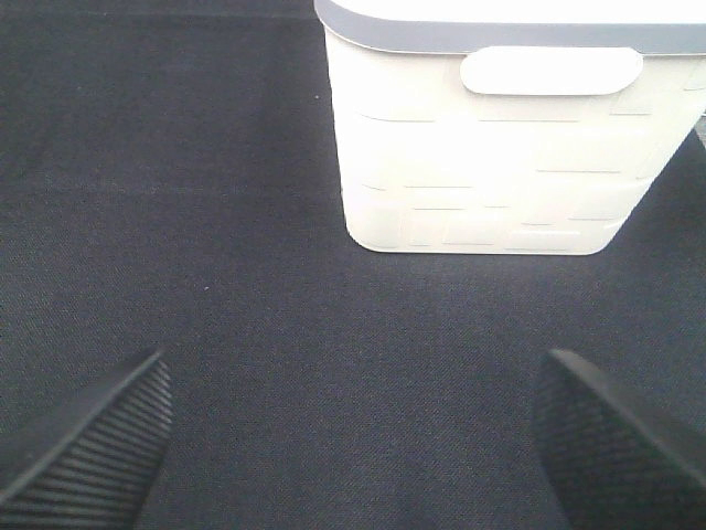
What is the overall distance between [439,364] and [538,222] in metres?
0.131

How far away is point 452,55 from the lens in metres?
0.298

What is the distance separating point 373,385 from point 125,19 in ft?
1.770

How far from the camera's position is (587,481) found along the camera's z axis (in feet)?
0.311

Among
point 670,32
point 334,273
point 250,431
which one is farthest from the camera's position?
point 334,273

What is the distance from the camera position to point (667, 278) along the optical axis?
0.445 metres

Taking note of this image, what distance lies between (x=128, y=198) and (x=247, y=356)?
194 millimetres

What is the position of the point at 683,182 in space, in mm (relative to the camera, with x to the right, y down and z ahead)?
(305, -58, 515)

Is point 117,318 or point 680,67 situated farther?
point 117,318

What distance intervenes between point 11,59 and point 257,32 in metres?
0.268

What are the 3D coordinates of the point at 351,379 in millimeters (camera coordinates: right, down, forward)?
(-1, 93, 385)

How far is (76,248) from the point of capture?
0.450 metres

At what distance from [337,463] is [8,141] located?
43.1 centimetres

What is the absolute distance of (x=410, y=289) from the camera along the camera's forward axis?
0.433 m

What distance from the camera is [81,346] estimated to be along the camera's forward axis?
0.397 metres

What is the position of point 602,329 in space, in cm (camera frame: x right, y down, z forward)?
(18.6, 6.2, 41.4)

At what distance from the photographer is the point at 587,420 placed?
3.75 inches

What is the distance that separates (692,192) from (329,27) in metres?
0.389

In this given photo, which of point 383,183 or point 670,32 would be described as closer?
point 670,32

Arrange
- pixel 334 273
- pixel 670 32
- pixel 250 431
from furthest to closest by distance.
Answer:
pixel 334 273 > pixel 250 431 > pixel 670 32

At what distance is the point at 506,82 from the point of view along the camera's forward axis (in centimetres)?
30.4

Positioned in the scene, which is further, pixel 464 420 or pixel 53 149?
pixel 53 149

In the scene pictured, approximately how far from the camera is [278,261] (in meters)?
0.447
